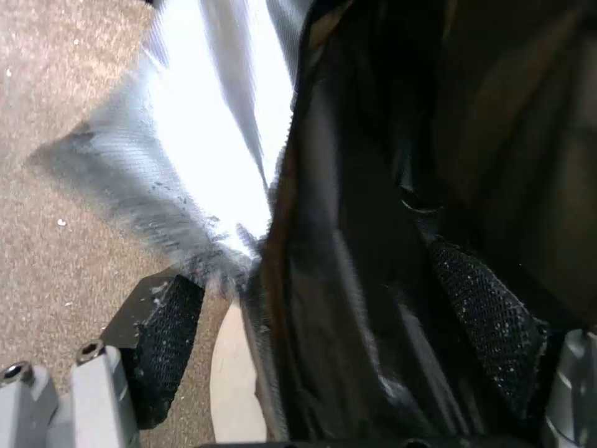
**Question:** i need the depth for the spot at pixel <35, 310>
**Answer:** Approx. 265 millimeters

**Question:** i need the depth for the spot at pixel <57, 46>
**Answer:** Approx. 365 millimeters

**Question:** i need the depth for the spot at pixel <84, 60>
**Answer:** Approx. 375 millimeters

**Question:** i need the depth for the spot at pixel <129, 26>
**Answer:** Approx. 426 millimeters

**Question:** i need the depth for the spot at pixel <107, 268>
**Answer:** Approx. 304 millimeters

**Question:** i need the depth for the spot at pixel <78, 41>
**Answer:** Approx. 381 millimeters

